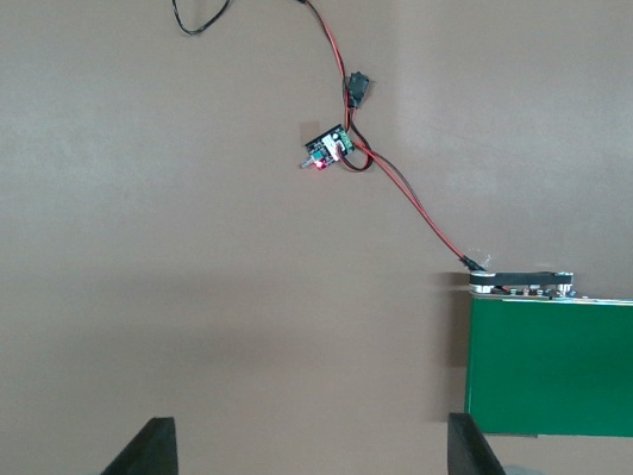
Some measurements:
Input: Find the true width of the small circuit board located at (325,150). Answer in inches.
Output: 1.4 in.
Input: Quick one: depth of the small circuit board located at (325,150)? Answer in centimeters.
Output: 54.3 cm.
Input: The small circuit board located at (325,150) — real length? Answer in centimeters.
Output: 6.2 cm.
